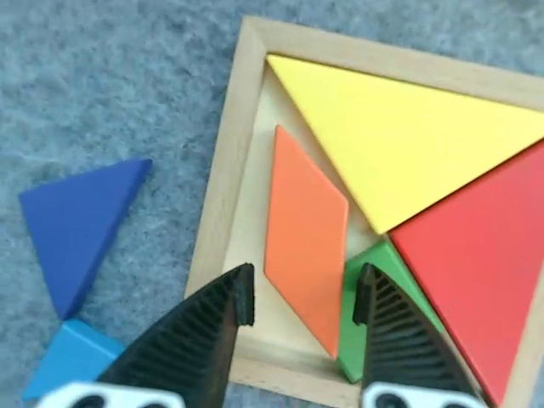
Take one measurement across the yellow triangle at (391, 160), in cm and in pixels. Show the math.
Actual span ≈ 4.9 cm
Edge pixels: (377, 232), (408, 83)
Apparent span = √((408 − 377)² + (232 − 83)²) = 152 px
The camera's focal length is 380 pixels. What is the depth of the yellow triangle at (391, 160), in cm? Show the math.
Distance from the camera = focal length × actual span / apparent span = 380 × 4.9 / 152 = 12.3 cm
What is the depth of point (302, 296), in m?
0.130
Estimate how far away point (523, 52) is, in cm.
12.7
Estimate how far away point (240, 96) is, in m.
0.128
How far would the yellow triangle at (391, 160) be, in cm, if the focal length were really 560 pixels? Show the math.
Distance from the camera = focal length × actual span / apparent span = 560 × 4.9 / 152 = 18.1 cm
